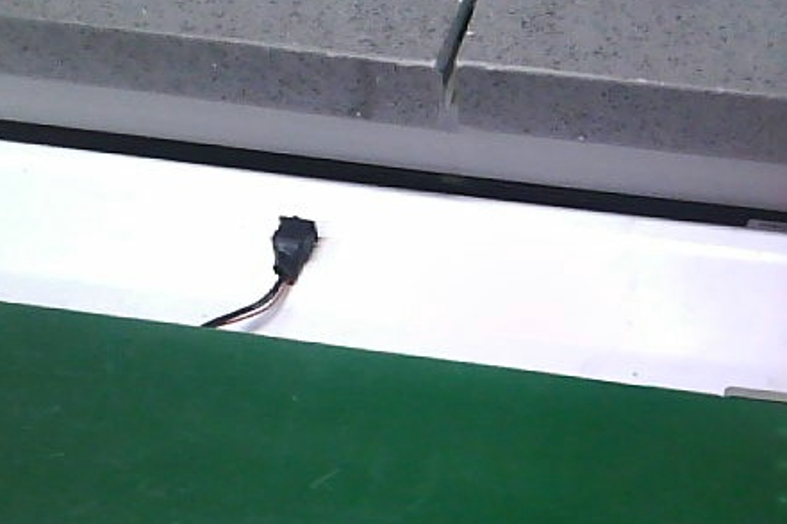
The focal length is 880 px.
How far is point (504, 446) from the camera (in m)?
0.342
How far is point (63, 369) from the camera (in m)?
0.364
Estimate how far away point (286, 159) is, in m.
0.550
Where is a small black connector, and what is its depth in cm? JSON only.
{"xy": [295, 237], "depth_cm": 48.9}
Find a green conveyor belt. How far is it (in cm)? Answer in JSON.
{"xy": [223, 514], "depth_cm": 32.5}
